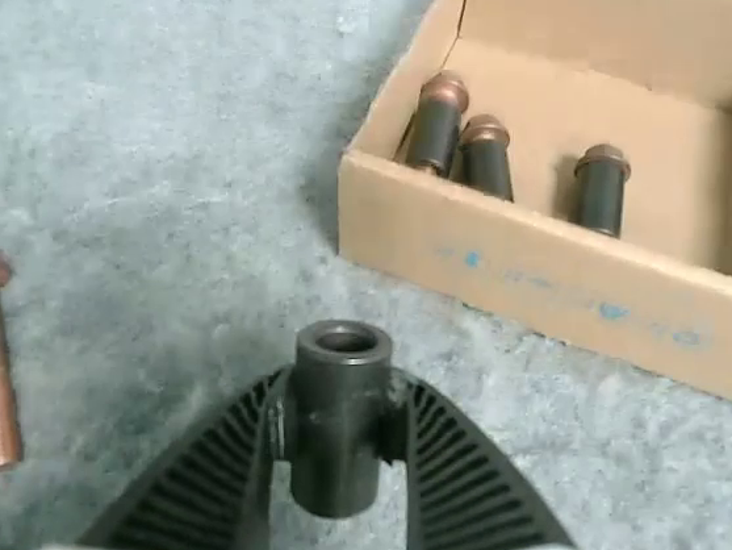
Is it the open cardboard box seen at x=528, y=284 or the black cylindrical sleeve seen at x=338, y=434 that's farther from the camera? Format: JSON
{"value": "open cardboard box"}
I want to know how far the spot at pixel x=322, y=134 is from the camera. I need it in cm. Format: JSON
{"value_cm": 24.7}
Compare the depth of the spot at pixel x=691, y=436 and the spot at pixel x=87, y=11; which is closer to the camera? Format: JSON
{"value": "spot at pixel x=691, y=436"}
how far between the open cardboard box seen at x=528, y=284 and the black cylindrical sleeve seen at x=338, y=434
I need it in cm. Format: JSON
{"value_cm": 9.2}
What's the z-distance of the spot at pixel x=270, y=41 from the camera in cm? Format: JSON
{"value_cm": 27.9}
